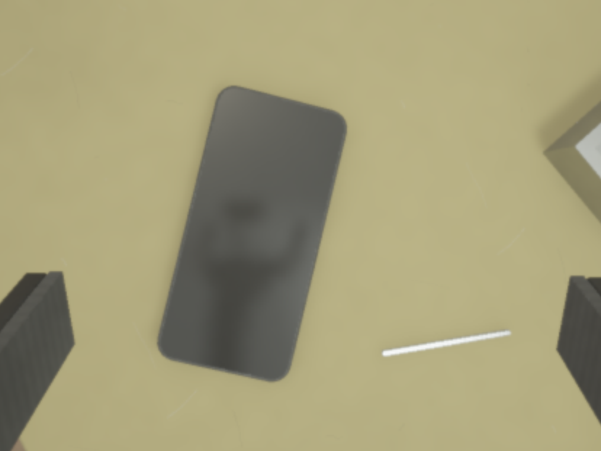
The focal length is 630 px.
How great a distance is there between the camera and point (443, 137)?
0.372 metres

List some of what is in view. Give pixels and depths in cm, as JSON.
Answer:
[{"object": "phone", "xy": [251, 234], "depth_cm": 35.5}]

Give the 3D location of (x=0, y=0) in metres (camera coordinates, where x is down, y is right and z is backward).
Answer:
(-0.127, -0.169, -0.348)

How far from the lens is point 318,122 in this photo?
35.7 centimetres

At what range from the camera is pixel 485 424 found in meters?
0.379

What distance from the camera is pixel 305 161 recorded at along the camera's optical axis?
1.171 ft

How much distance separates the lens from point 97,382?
0.358 metres

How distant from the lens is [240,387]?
0.365 metres

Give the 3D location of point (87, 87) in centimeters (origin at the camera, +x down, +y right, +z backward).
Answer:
(-7.9, -12.1, -35.3)

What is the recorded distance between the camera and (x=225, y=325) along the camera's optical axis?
35.5 centimetres

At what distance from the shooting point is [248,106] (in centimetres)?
35.3
